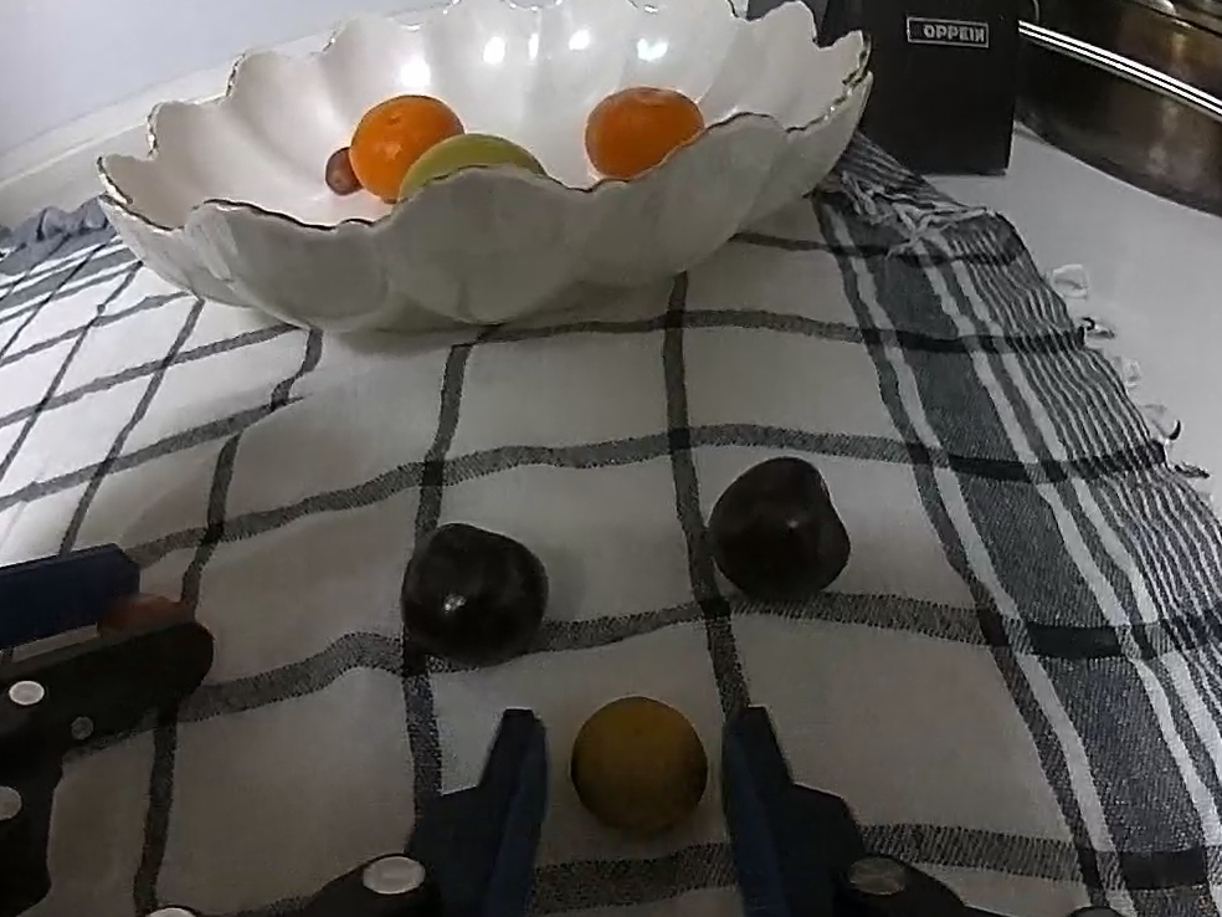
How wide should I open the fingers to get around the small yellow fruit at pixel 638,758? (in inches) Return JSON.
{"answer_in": 0.9}
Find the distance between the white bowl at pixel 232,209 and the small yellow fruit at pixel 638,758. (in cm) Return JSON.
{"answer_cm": 14.3}
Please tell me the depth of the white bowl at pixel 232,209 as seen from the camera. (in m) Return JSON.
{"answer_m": 0.145}
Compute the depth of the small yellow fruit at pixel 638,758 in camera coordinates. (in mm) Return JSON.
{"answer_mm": 117}
